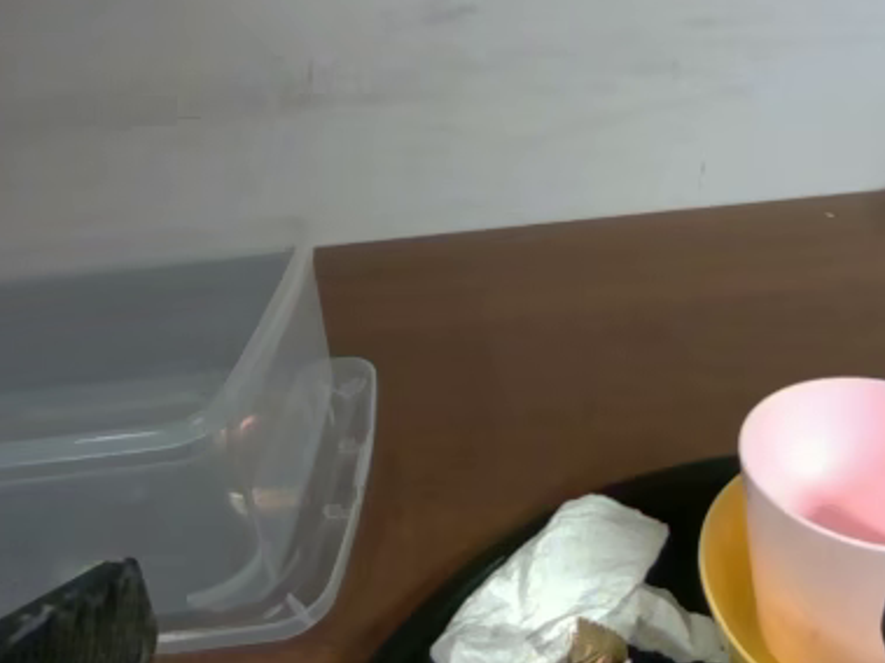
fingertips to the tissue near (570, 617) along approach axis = 0.124 m.
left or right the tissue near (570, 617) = Right.
